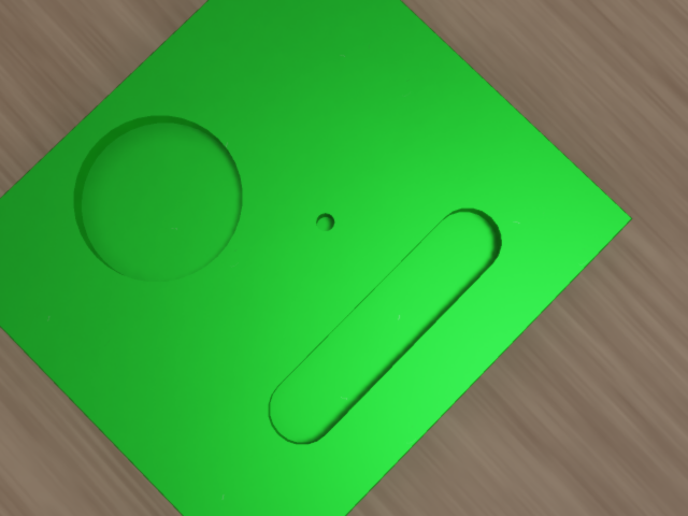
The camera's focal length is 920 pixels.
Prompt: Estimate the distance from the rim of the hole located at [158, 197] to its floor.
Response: 1 centimetre

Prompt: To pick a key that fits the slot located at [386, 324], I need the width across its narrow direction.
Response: 2 centimetres

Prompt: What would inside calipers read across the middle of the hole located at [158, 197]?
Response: 5 centimetres

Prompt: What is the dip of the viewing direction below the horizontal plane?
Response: 83°

